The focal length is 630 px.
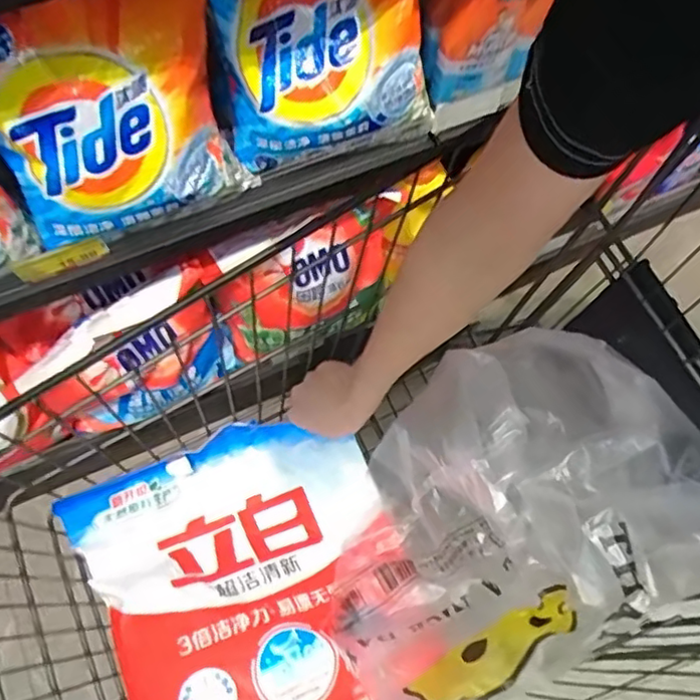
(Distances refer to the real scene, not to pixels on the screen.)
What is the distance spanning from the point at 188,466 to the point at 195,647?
0.552 ft

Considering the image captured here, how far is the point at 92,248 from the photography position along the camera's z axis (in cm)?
69.6

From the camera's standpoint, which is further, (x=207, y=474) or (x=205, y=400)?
(x=205, y=400)

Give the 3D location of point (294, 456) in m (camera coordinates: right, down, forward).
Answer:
(-0.062, 0.120, 0.699)

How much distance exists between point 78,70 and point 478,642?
557 millimetres

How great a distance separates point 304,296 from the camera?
0.92 metres

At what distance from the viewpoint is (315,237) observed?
0.86 metres

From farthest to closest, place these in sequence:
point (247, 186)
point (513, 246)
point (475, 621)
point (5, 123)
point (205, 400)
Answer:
point (205, 400)
point (247, 186)
point (5, 123)
point (475, 621)
point (513, 246)

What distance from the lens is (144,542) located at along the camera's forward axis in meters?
0.61

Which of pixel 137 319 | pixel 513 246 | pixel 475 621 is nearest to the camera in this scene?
pixel 513 246

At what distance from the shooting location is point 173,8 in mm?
547

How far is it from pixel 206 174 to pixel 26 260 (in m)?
0.21

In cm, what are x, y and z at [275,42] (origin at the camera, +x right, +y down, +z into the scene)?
(-7.1, -29.6, 63.0)

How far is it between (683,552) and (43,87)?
60.2cm

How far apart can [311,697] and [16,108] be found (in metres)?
0.56

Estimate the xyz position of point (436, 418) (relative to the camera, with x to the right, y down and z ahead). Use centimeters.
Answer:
(7.7, 6.1, 55.1)

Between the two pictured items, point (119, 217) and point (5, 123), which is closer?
point (5, 123)

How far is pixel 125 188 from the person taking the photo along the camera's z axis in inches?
24.52

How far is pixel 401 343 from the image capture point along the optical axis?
481 mm

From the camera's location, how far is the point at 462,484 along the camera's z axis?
52.6cm

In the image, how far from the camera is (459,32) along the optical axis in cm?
68.4

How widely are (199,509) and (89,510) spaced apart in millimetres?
105

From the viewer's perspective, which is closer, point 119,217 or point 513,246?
point 513,246
